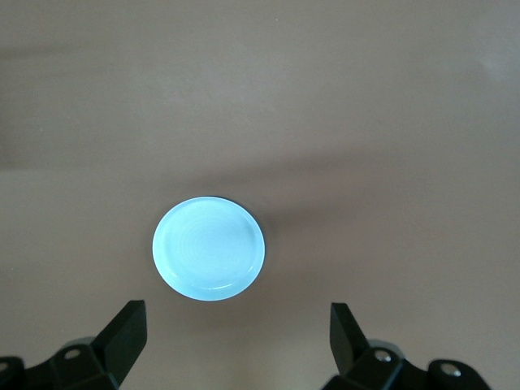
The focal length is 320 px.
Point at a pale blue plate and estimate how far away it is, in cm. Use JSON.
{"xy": [208, 248], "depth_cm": 53.5}
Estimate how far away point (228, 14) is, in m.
0.460
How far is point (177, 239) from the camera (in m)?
0.527
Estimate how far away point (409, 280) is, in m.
0.572
